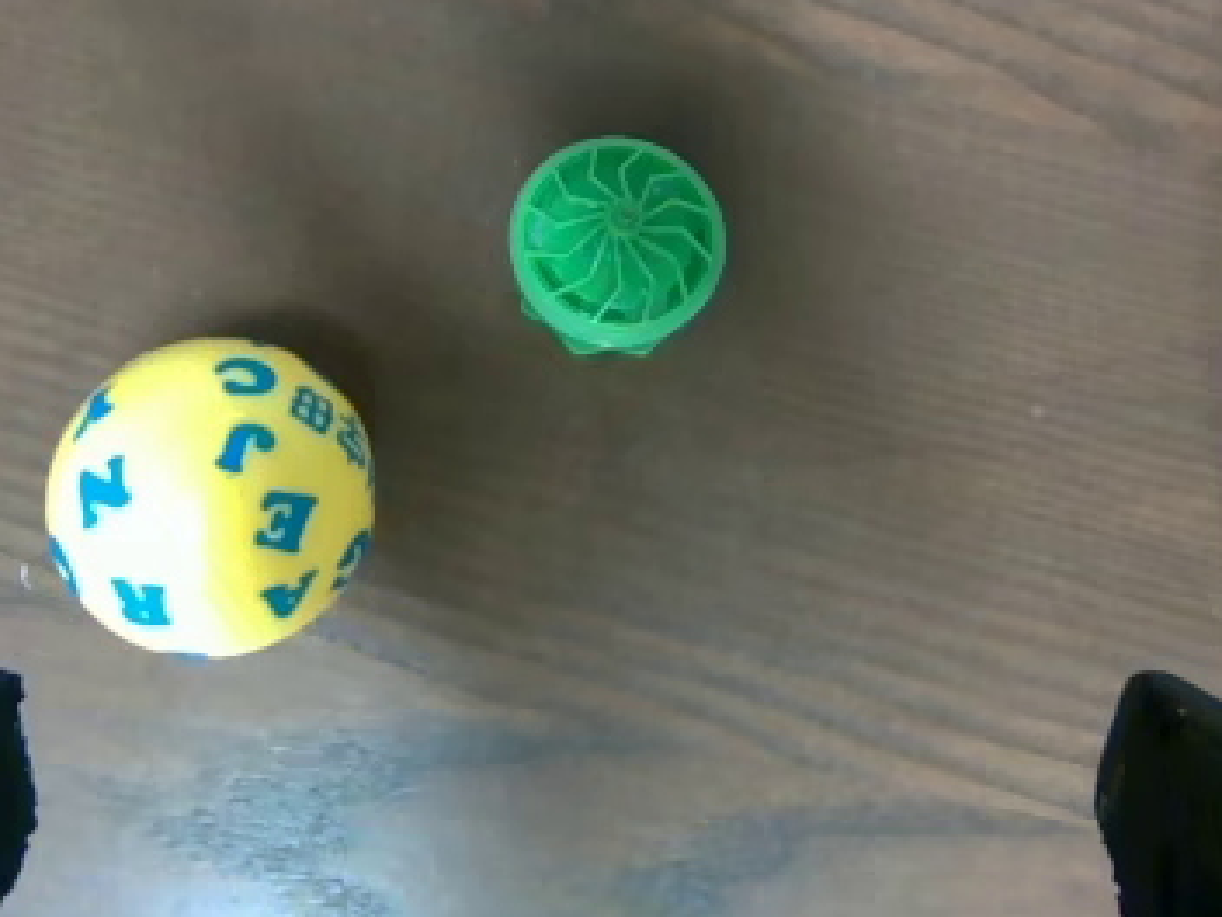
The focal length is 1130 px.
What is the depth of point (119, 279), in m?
0.282
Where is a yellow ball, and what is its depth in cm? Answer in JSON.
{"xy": [213, 453], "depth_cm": 21.0}
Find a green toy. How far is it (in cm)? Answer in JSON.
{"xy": [616, 213], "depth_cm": 26.7}
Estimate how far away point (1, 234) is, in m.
0.282
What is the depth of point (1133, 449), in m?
0.293
